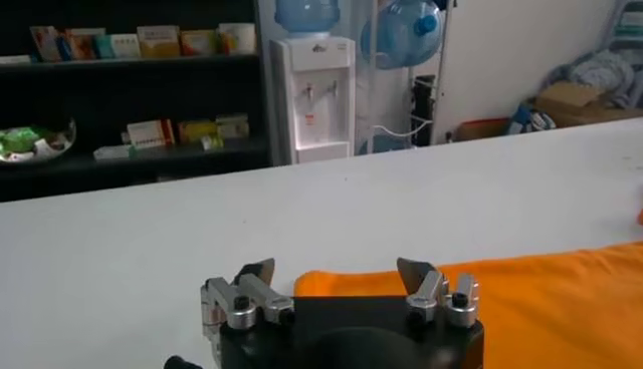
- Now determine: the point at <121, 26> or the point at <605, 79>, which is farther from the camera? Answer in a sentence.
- Between the point at <121, 26> and the point at <605, 79>, the greater distance from the camera belongs to the point at <605, 79>.
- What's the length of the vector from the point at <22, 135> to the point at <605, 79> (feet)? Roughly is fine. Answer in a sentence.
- Measured in 3D, the distance from the point at <22, 135> to the point at <605, 79> is 10 feet.
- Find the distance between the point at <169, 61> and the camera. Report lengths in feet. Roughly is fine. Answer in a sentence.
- In camera coordinates, the point at <169, 61> has a depth of 4 feet.
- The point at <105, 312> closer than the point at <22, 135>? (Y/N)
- Y
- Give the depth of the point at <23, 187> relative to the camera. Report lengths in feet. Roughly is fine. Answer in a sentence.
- From the look of it, the point at <23, 187> is 5 feet from the camera.
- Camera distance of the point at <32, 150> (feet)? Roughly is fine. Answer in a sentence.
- Seen from the camera, the point at <32, 150> lies at a depth of 4 feet.
